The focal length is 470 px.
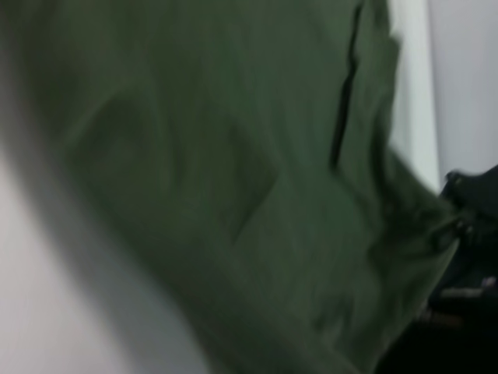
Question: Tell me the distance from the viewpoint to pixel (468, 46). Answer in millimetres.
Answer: 815

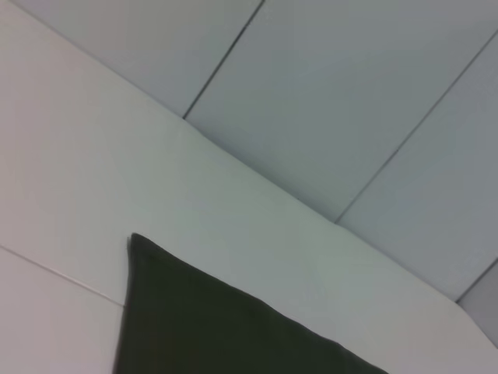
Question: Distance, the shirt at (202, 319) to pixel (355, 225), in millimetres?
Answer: 686

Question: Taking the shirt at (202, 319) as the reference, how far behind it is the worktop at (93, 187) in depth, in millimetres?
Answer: 70

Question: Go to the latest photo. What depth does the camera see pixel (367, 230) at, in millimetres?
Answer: 1008

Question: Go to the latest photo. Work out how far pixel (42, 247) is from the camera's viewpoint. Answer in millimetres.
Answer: 320

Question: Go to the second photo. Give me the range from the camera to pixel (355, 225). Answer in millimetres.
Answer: 1000

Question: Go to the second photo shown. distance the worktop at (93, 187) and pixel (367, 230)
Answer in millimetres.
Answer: 701

